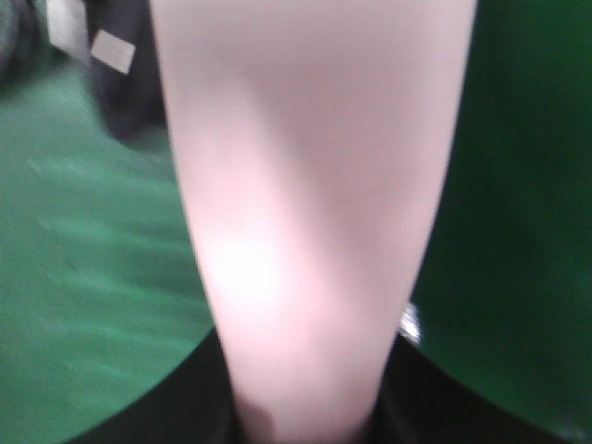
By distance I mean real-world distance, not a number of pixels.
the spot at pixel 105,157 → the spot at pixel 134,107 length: 3.4 centimetres
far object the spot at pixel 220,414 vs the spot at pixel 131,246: The spot at pixel 131,246
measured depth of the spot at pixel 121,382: 20.1 centimetres
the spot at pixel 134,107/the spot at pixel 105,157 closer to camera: The spot at pixel 134,107
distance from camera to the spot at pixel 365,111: 6.3 centimetres
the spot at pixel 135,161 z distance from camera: 16.9 centimetres
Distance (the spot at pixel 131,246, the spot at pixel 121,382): 6.4 centimetres
